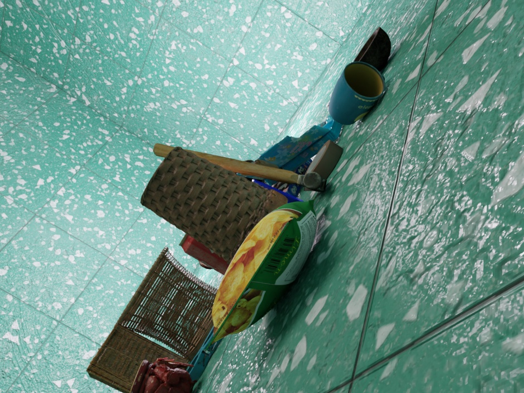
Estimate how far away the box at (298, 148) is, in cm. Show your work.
Opposite edges: (255, 161), (341, 126)
True size ≈ 21.5 cm
Size in pixels = √((341 − 255)² + (161 − 126)²) = 93 px
Focal length ≈ 510 px
Depth = focal length × true size / size in pixels = 510 × 21.5 / 93 = 117.9 cm
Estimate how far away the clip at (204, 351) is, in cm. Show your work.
Opposite edges: (213, 329), (188, 371)
True size ≈ 10.1 cm
Size in pixels = √((213 − 188)² + (371 − 329)²) = 49 px
Depth = focal length × true size / size in pixels = 510 × 10.1 / 49 = 105.1 cm
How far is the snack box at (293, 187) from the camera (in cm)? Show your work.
Opposite edges: (273, 186), (311, 160)
True size ≈ 11.3 cm
Size in pixels = √((311 − 273)² + (186 − 160)²) = 46 px
Depth = focal length × true size / size in pixels = 510 × 11.3 / 46 = 125.3 cm
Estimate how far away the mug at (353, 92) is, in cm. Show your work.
Opposite edges: (372, 66), (339, 123)
True size ≈ 12.6 cm
Size in pixels = √((372 − 339)² + (123 − 66)²) = 66 px
Depth = focal length × true size / size in pixels = 510 × 12.6 / 66 = 97.4 cm
